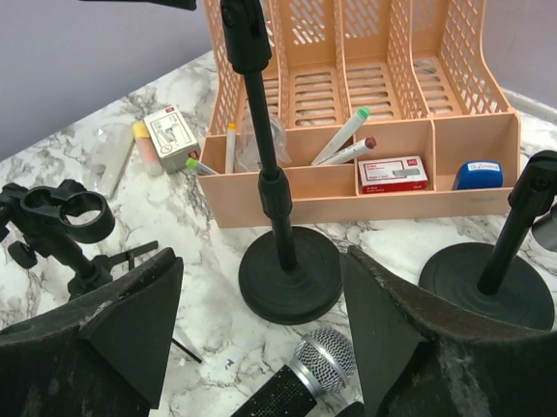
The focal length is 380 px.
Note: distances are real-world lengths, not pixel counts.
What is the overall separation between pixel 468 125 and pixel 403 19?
17.4cm

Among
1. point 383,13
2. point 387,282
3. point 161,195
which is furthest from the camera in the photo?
point 383,13

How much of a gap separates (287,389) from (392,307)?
237 mm

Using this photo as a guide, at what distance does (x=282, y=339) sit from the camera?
35.7 cm

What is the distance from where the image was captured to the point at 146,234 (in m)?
0.462

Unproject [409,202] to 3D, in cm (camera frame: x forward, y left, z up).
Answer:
(40.4, -13.9, 0.7)

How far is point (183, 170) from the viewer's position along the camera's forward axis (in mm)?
527

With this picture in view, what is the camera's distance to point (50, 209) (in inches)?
9.06

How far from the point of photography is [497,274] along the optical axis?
31.3 centimetres

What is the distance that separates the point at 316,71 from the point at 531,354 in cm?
63.4

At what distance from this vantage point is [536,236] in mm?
263

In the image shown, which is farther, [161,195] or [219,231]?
[161,195]

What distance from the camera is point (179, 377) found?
0.346 meters

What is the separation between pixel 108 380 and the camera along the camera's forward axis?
8.4cm

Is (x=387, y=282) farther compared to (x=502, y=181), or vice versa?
(x=502, y=181)

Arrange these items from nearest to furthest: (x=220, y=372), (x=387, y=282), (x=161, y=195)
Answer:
(x=387, y=282) < (x=220, y=372) < (x=161, y=195)

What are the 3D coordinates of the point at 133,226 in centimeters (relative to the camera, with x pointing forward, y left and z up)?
(47.3, 18.1, -2.2)

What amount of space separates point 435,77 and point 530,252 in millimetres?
312

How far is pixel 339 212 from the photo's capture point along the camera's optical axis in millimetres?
421

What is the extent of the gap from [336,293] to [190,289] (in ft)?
0.507

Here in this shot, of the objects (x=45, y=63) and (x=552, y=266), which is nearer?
(x=552, y=266)

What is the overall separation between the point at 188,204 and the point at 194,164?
0.389 feet

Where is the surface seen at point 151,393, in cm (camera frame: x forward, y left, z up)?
(11.1, 3.7, -5.4)
